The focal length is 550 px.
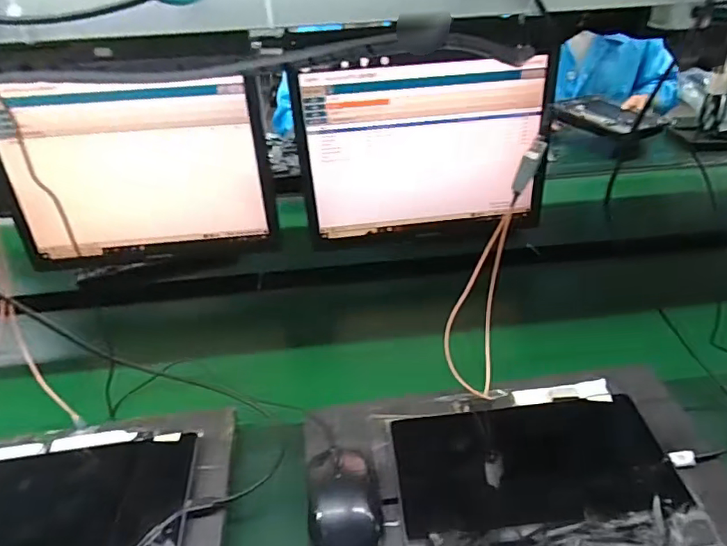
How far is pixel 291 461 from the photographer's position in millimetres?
560

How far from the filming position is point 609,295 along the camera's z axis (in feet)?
4.823

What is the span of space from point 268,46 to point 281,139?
0.308 metres

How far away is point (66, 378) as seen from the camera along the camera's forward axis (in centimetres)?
78.6

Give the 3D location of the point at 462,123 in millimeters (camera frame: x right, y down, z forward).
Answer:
(144, -216, 782)

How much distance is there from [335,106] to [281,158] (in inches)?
4.34

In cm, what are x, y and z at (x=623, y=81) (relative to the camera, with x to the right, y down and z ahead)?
(67.7, -49.9, 138.4)

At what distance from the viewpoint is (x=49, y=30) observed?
0.400m

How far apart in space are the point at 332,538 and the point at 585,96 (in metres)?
1.265

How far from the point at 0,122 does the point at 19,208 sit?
12.2 centimetres

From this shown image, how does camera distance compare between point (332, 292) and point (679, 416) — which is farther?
point (332, 292)

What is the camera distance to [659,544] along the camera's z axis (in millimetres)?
431

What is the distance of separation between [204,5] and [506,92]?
47.0 centimetres

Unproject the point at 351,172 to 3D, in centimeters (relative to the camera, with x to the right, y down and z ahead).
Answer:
(-1.6, -14.6, 79.5)

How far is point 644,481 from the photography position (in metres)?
0.513

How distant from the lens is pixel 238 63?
467 millimetres

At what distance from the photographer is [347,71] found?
27.90 inches

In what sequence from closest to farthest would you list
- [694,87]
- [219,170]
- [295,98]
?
1. [295,98]
2. [219,170]
3. [694,87]

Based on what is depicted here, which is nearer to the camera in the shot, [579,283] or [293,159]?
[293,159]

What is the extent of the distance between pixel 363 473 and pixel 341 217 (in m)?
0.431

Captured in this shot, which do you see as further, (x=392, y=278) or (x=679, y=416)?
(x=392, y=278)

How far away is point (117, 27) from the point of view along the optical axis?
40.3cm

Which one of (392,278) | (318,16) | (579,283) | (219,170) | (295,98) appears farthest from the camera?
(579,283)
